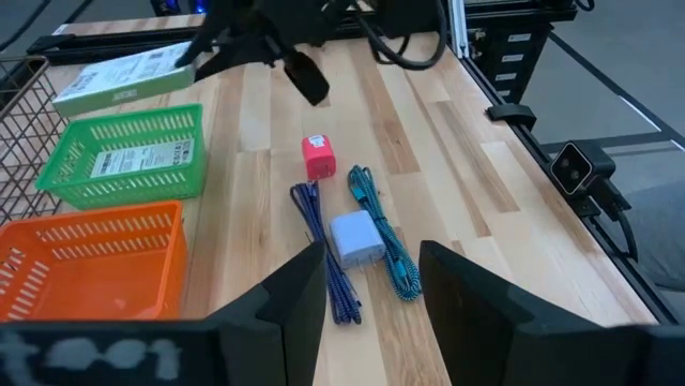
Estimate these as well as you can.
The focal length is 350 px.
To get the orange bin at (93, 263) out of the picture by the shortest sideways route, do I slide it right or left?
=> left
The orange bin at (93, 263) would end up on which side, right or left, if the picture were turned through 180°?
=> right
